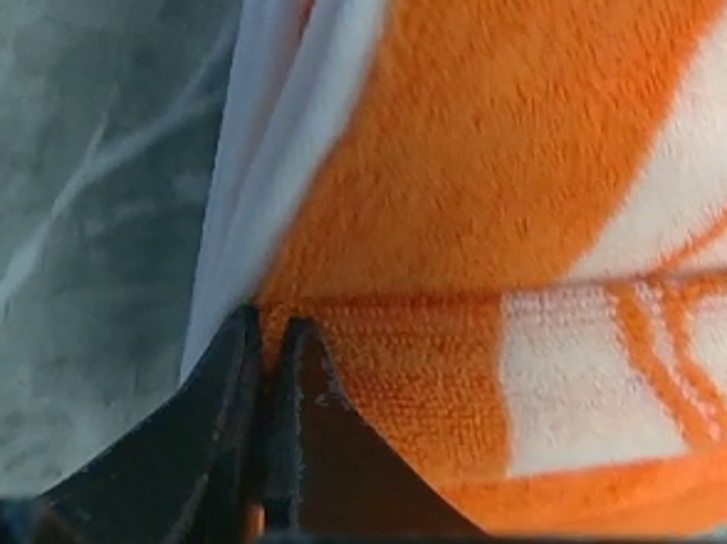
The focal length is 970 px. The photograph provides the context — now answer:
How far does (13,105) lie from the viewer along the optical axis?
0.124m

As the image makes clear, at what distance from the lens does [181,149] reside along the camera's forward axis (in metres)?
0.137

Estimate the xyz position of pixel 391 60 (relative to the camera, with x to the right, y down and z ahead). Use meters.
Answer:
(0.004, -0.030, 0.136)

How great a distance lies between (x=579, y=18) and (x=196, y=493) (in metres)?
0.095

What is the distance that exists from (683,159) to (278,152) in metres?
0.074

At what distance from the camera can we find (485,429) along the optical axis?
0.177 metres

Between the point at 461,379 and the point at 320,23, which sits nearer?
the point at 320,23

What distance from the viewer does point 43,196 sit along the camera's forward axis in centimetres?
13.3

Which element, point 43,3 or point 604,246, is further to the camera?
point 604,246

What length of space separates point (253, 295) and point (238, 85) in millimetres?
33

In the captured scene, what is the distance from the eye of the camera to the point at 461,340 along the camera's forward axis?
0.556 ft

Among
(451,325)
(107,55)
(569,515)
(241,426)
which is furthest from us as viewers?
(569,515)

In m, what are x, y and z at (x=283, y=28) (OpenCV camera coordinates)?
(-0.011, -0.033, 0.129)

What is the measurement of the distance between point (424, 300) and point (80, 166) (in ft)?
0.205

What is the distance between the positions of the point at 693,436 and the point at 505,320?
0.057m

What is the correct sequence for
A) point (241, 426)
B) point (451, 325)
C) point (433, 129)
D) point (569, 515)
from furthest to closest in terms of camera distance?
point (569, 515) > point (451, 325) > point (433, 129) > point (241, 426)

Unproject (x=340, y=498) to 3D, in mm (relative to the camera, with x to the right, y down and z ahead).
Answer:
(-2, 19, 82)

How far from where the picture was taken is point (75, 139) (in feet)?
0.427

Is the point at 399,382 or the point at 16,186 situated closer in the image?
the point at 16,186

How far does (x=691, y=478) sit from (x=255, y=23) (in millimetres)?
140

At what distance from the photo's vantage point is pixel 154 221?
14.3 centimetres

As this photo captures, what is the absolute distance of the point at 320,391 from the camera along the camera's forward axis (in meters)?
0.111

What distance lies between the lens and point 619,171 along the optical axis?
0.537 ft
